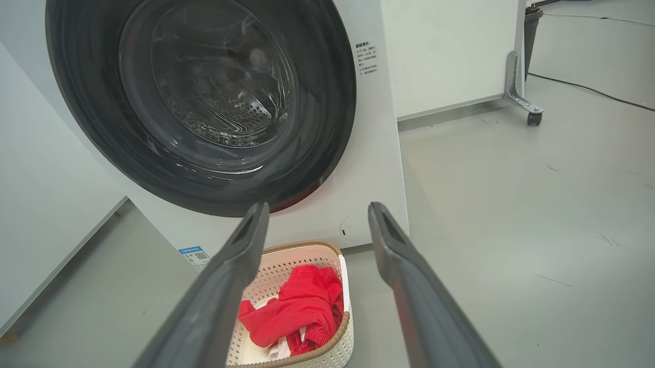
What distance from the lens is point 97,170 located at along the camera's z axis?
1119mm

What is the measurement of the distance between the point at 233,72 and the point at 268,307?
0.448m

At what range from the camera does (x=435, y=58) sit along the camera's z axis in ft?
3.079

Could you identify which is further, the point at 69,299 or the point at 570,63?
the point at 570,63

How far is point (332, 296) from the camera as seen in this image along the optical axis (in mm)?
497

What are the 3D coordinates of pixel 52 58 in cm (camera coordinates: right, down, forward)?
(-42.2, -22.5, 36.3)

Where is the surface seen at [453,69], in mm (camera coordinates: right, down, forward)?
(487, -522, 960)

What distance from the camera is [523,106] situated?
0.928 m

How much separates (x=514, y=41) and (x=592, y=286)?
90.7cm

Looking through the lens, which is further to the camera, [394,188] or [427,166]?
[427,166]

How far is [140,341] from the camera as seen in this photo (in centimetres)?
66.9

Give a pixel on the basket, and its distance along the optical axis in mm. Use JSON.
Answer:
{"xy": [279, 271], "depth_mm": 581}

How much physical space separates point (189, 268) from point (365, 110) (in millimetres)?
767

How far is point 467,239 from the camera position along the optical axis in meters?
0.622

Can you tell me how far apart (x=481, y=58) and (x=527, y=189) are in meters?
0.574

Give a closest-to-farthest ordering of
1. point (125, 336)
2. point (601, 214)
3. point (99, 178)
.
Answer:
point (601, 214), point (125, 336), point (99, 178)

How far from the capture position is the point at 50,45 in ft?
1.153

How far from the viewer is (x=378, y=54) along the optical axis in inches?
15.61
